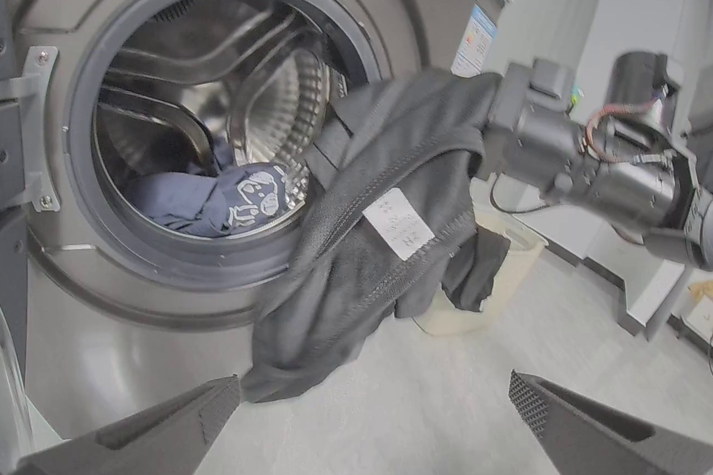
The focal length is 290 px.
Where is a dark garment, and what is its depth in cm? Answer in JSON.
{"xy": [477, 260], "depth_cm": 64.7}
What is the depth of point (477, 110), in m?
0.146
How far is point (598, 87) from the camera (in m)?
1.745
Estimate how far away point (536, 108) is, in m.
0.165
